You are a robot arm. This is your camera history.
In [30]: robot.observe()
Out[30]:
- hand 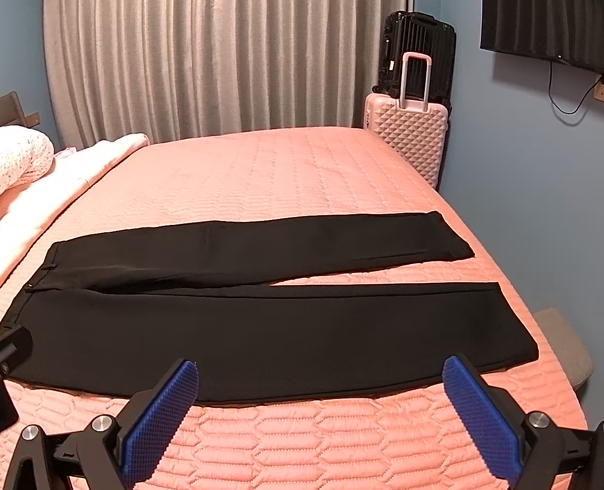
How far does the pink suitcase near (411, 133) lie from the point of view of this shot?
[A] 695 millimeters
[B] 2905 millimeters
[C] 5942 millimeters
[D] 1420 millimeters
[D] 1420 millimeters
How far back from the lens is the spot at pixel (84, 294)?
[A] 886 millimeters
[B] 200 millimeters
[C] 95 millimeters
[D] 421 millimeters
[D] 421 millimeters
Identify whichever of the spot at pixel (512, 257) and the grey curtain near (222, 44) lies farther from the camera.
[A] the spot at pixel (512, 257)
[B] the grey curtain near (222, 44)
[B] the grey curtain near (222, 44)
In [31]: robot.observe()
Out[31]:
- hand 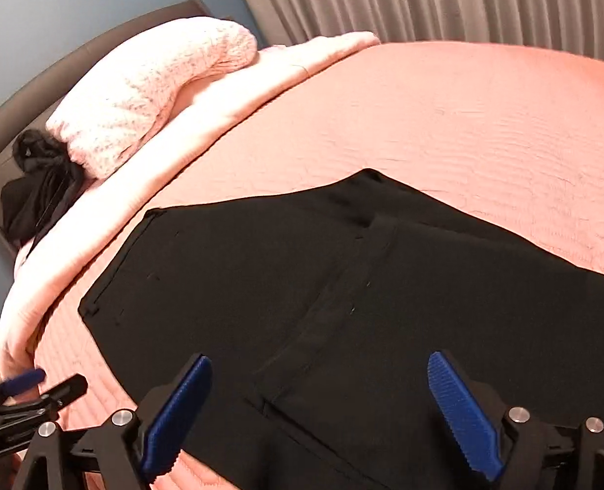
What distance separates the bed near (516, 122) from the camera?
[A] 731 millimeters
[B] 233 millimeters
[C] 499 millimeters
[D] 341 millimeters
[D] 341 millimeters
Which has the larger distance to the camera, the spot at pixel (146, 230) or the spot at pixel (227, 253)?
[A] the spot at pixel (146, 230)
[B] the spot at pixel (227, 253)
[A] the spot at pixel (146, 230)
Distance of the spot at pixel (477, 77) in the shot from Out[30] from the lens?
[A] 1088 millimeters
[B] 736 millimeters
[A] 1088 millimeters
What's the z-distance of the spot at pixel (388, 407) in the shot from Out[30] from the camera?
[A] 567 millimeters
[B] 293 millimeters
[B] 293 millimeters
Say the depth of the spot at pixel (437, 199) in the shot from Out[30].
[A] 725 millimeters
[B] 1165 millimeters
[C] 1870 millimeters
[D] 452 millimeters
[A] 725 millimeters
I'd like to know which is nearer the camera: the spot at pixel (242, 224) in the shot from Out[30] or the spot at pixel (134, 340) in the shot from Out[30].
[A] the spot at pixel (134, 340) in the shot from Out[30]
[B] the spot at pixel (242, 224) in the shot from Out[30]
[A] the spot at pixel (134, 340) in the shot from Out[30]
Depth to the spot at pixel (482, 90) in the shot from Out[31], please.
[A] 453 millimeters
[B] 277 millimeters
[A] 453 millimeters
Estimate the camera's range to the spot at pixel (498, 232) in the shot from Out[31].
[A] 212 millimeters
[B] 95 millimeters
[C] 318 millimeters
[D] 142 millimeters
[A] 212 millimeters
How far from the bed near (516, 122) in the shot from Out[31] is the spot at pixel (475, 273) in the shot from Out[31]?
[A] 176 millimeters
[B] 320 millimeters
[B] 320 millimeters
